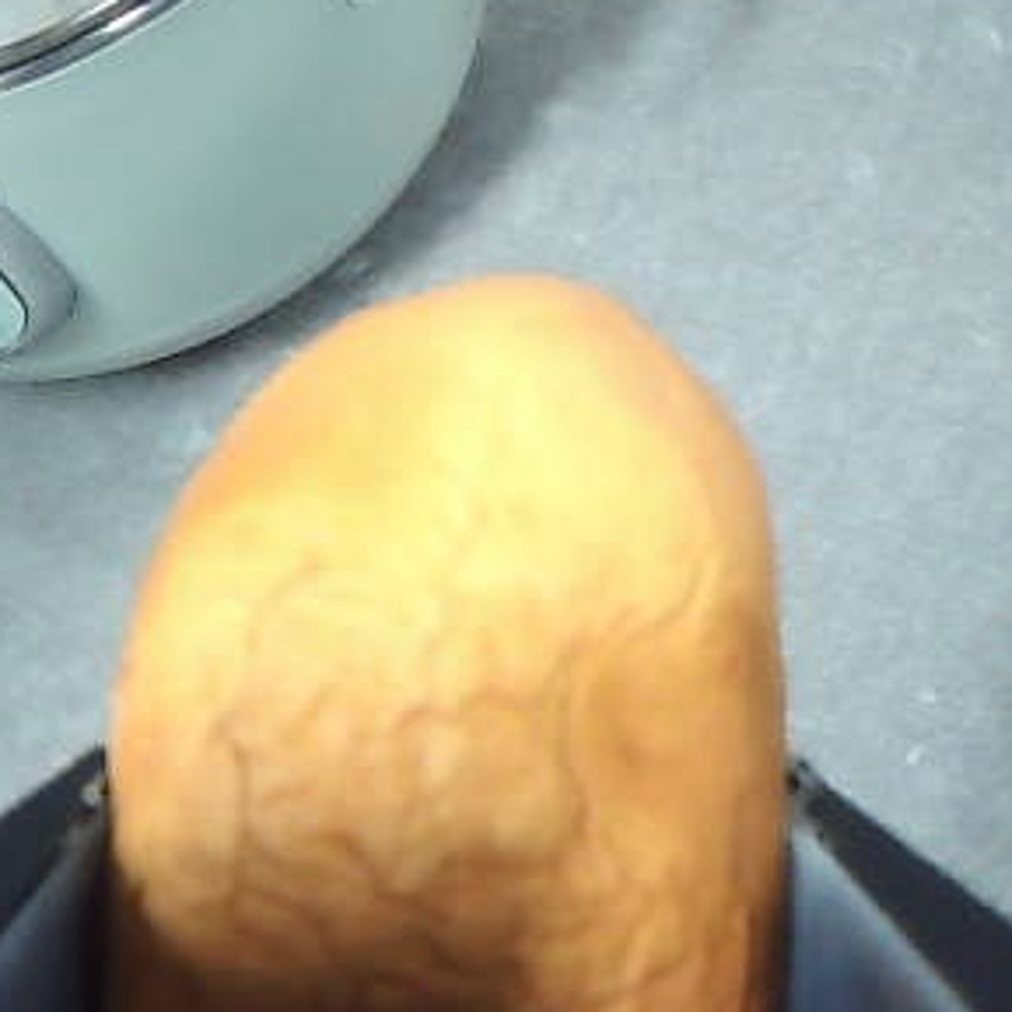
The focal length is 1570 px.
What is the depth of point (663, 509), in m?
0.106
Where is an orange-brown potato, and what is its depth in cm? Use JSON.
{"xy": [449, 873], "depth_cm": 9.4}
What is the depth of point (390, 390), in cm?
10.9
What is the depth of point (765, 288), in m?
0.429
